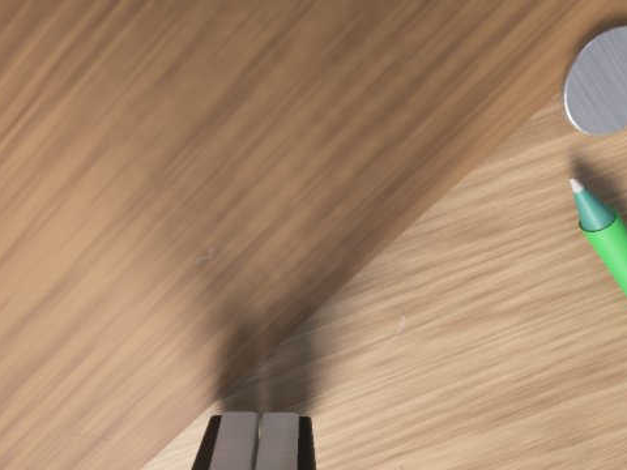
Checking: how far is the spot at pixel [297, 404] from my camera right now? Report lengths in mm.
Somewhere near 114 mm.
Is the coin at [610, 80] nearer than 200 mm to the camera or not? Return a boolean.
true
Camera-to-spot at pixel [581, 426] range? Report lengths in mm.
It's about 133 mm away.
Of the spot at pixel [529, 8] and the spot at pixel [286, 392], which sits deeper in the scene?
The more distant is the spot at pixel [286, 392].
What's the camera depth reading for the spot at pixel [448, 240]? Report lengths in mm.
101 mm.
Less than 200 mm between the lens and the spot at pixel [473, 264]? Return a boolean.
true
Compute the norm of the vector from the spot at pixel [442, 120] to the coin at [610, 80]. Report lengths in mm.
That's roughly 32 mm.
